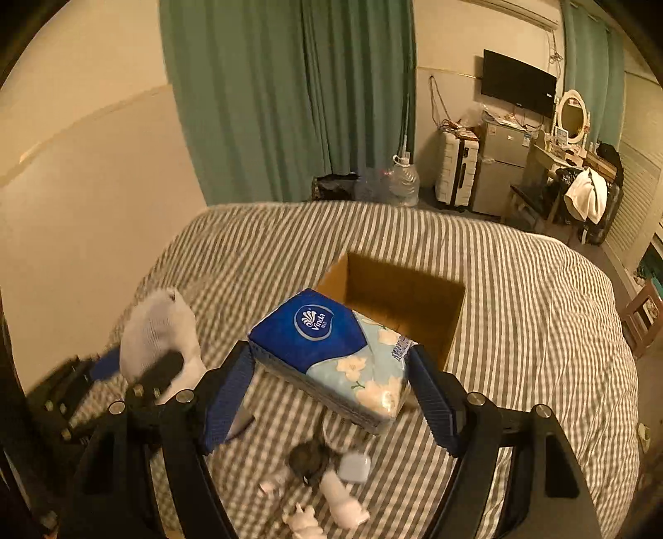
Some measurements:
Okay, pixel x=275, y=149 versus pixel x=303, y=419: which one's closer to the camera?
Pixel x=303, y=419.
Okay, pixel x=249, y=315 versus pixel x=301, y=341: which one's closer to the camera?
Pixel x=301, y=341.
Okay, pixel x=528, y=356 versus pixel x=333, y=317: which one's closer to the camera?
Pixel x=333, y=317.
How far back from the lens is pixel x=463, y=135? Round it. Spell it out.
One hundred forty-nine centimetres.
